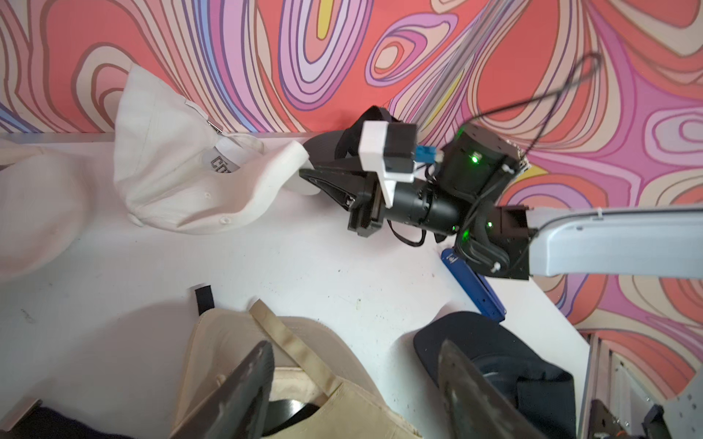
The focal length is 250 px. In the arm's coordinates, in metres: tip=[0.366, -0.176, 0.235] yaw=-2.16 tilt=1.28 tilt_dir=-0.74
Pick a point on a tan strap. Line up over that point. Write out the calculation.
Tan strap: pixel (294, 346)
Going straight down, the gripper lands at: (252, 425)
Gap right in the picture ≈ 0.022 m
Gap up in the picture ≈ 0.059 m
Picture right, in the arm's axes = (cos(yaw), sin(yaw)) = (cos(-2.16), sin(-2.16)) = (-0.556, -0.831)
Picture up, in the arm's axes = (-sin(yaw), cos(yaw)) = (0.831, -0.556)
Move = gap right × picture right + gap up × picture up = 0.022 × (-0.556, -0.831) + 0.059 × (0.831, -0.556) = (0.037, -0.051) m
Goal = tip + move = (0.366, -0.176) + (0.037, -0.051) = (0.403, -0.227) m
Distance to move = √(0.037² + (-0.051)²) = 0.063 m
Lined up already (within 0.02 m)? 0.063 ≥ 0.02, so no
